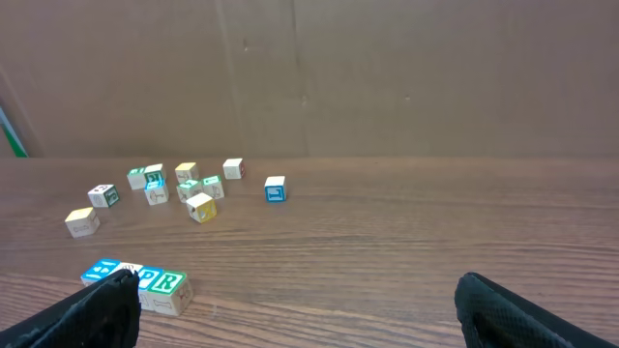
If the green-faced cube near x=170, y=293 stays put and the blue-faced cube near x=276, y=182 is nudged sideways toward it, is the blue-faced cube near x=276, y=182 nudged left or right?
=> Left.
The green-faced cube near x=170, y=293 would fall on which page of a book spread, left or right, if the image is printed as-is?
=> Left.
